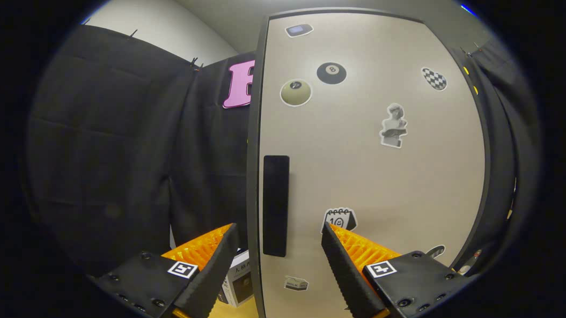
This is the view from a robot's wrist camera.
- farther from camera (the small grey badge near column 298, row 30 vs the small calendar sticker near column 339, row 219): the small grey badge
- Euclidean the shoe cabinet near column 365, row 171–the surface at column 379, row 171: 2 cm
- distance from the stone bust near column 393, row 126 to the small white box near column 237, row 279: 62 cm
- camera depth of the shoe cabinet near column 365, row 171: 20 cm
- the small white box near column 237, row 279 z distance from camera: 43 cm
